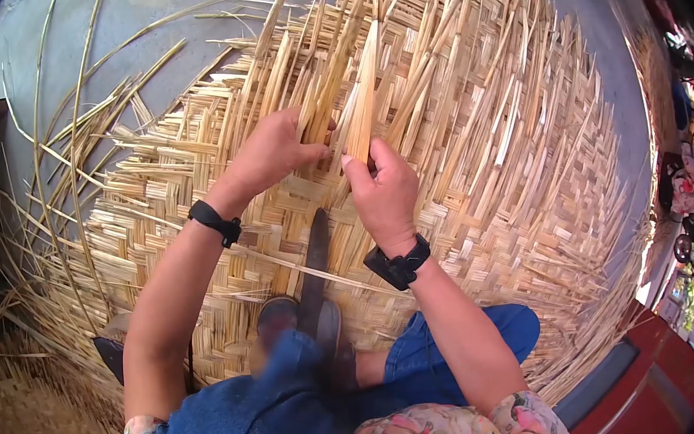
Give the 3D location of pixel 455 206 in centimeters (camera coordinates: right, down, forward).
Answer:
(18.9, -2.0, 43.4)

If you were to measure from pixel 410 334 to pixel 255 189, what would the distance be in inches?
15.37

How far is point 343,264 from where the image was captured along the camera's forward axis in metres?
0.426

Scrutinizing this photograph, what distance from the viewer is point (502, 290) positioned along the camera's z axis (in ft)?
1.727

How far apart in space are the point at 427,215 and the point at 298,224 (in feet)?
0.690

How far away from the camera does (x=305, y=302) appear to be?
1.350 feet

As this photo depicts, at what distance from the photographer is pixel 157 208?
1.115ft

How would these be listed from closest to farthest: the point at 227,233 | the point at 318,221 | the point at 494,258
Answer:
the point at 227,233 → the point at 318,221 → the point at 494,258

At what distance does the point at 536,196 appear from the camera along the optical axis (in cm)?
45.1

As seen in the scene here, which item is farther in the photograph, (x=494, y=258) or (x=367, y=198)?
(x=494, y=258)

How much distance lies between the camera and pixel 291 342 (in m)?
0.294

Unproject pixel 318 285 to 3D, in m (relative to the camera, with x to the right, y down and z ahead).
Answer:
(-0.044, 0.108, 0.409)

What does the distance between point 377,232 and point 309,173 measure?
12.7 centimetres

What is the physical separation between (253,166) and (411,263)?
0.662 ft

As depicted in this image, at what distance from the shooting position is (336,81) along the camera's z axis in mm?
282

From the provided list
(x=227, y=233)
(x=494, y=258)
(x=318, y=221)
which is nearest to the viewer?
(x=227, y=233)

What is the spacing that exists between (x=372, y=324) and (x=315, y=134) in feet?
1.178

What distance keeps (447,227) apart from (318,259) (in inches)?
9.01

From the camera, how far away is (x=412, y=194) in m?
0.299

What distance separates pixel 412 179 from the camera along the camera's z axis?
29.7 cm

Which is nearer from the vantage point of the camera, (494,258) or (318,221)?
(318,221)

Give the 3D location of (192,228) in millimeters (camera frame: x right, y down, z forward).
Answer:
(-155, 10, 234)
